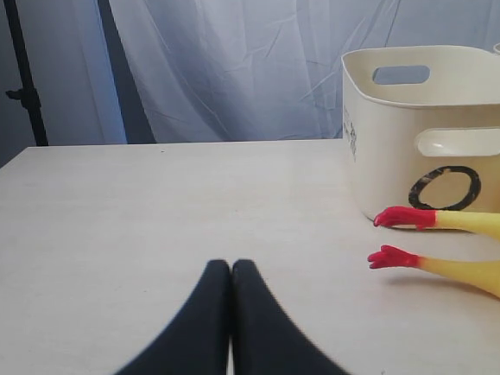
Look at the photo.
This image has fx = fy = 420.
Only counting the approach direction, the rubber chicken is forward of the fingertip plane by 19.8 cm.
Compared with the jaws, the rubber chicken is off to the right.
